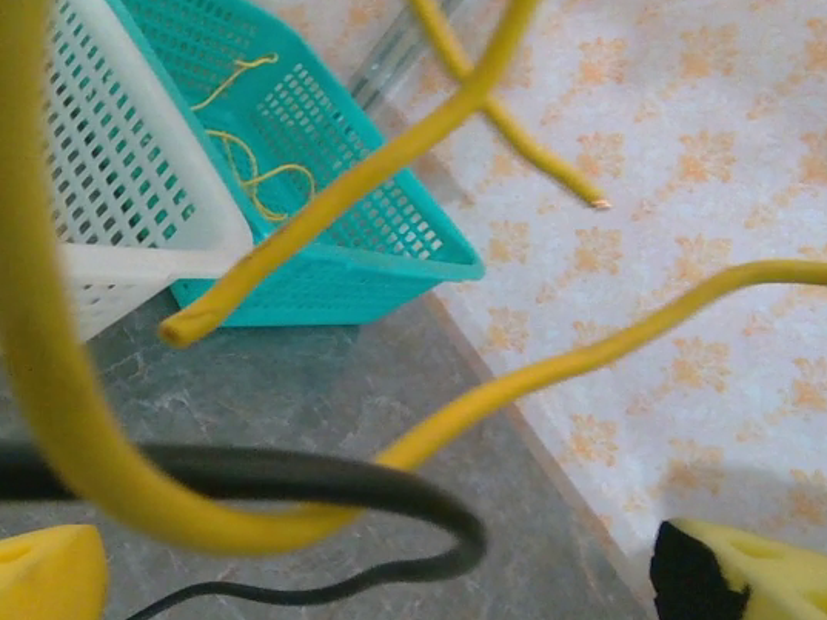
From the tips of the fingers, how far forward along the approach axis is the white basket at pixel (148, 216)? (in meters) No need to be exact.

~0.22 meters

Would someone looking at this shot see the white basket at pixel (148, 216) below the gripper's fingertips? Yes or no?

No

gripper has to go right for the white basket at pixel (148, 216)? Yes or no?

No

